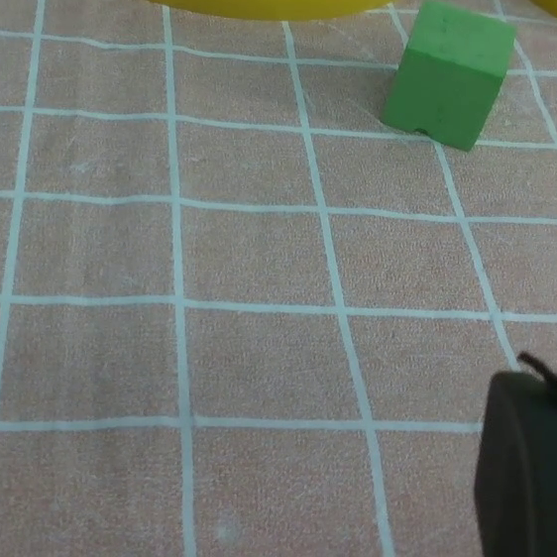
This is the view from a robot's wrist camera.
**After a vertical flip (top swapped with bottom), which half of the image would the green foam cube at (455, 62) be in, left or right?**
Right

**If each half of the frame held a separate inventory, which half's inventory, left or right, would contain the green foam cube at (455, 62)?**
Right

